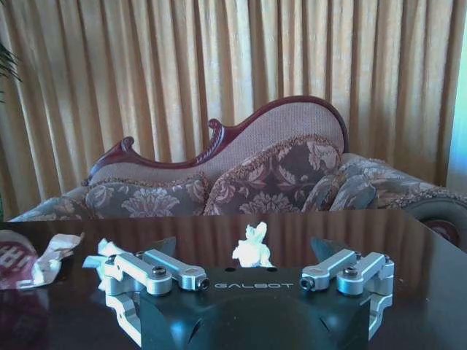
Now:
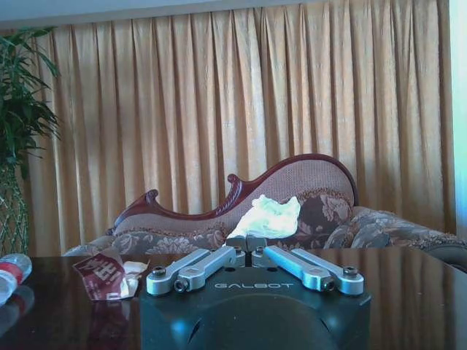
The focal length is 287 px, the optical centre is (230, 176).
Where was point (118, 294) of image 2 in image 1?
[31, 281]
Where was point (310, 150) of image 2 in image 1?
[301, 91]
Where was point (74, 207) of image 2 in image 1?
[50, 155]
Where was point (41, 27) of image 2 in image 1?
out of view
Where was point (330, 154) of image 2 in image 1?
[322, 95]
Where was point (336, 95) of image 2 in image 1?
[333, 26]
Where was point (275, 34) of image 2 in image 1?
out of view
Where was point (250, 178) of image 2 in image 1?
[235, 122]
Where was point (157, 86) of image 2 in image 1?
[128, 15]
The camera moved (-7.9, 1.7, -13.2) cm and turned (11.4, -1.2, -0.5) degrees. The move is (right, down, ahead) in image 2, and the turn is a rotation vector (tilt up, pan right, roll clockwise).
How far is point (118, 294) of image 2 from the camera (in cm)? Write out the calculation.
Match in image 1: (31, 281)
Lens distortion: small
Without the rotation = (31, 281) rotated by (-11.4, 1.2, 0.5) degrees = (19, 348)
Disparity in x = 19 - 118 = -99 px
Pixels from centre = 19 - 230 = -211 px
Depth = (focal length × move right - pixels from centre × move ahead) / disparity = (287 × (-7.9) - (-211) × (-13.2)) / (-99) = (-2267.3 - 2785.2) / (-99) = -5052.5 / (-99) = 51.0 cm
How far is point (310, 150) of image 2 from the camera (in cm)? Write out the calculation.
Match in image 1: (301, 91)
Lens distortion: small
Without the rotation = (301, 91) rotated by (-11.4, 1.2, 0.5) degrees = (305, 151)
Disparity in x = 305 - 310 = -5 px, too small to triangulate
Depth by eye ≈ 244.6 cm
